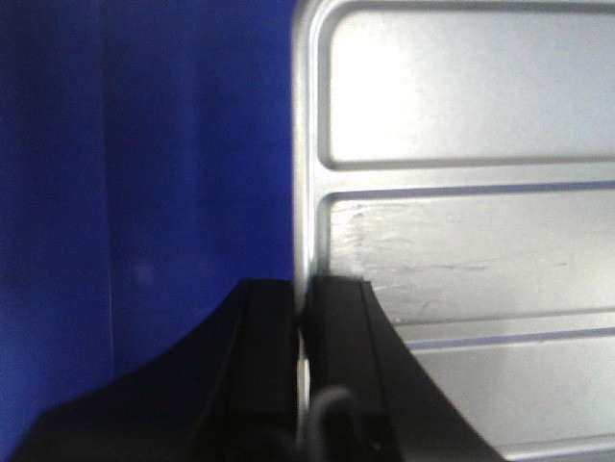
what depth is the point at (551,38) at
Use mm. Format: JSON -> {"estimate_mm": 127}
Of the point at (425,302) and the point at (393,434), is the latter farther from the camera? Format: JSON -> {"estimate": false}
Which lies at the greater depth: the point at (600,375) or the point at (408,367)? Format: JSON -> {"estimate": "point at (600,375)"}
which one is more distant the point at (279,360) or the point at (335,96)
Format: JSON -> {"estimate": "point at (335,96)"}
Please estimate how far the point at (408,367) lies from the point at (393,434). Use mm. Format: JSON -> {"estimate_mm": 19}
